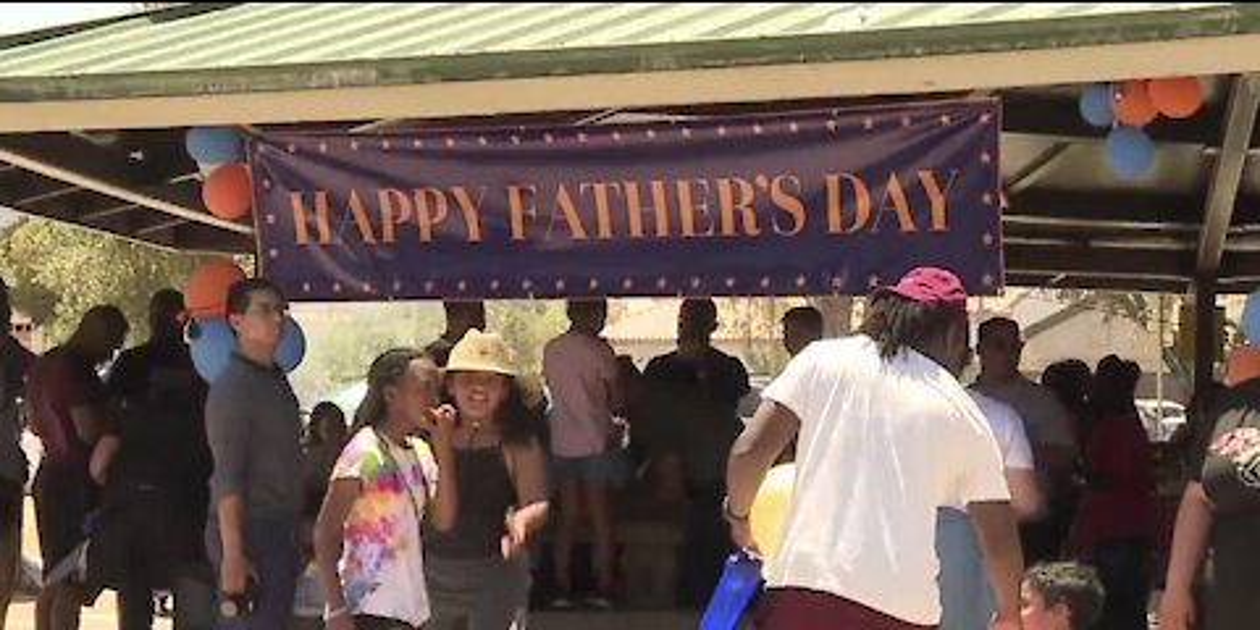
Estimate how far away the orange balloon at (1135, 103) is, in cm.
676.6
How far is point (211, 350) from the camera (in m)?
7.75
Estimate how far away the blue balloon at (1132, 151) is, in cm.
723.8
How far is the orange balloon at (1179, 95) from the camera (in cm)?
652.7
